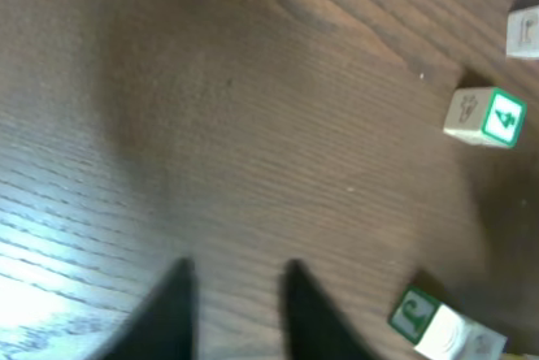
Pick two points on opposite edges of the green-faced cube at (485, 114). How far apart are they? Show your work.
Actual span ≈ 3.5 cm
Opposite edges: (477, 143), (494, 87)
Apparent span = sqrt((494 - 477)^2 + (143 - 87)^2) = 59 px
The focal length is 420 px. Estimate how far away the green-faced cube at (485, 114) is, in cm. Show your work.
Depth = focal length * actual span / apparent span = 420 * 3.5 / 59 = 24.9 cm
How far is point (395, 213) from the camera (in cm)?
27.1
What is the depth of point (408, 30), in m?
0.27
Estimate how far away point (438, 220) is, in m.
0.28
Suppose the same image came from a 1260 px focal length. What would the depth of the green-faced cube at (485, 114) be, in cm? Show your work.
Depth = focal length * actual span / apparent span = 1260 * 3.5 / 59 = 74.7 cm
